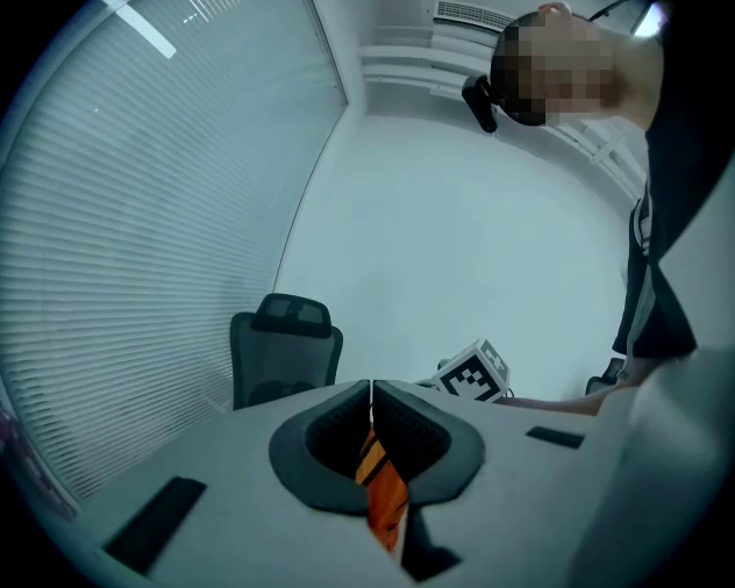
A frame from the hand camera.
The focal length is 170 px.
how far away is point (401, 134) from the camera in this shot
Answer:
105.5 cm
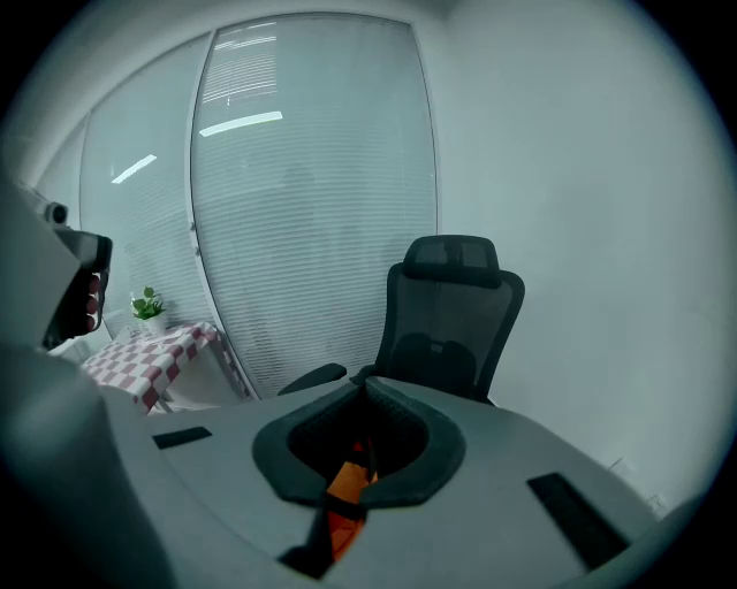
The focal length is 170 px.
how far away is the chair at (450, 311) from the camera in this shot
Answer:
59.3 cm
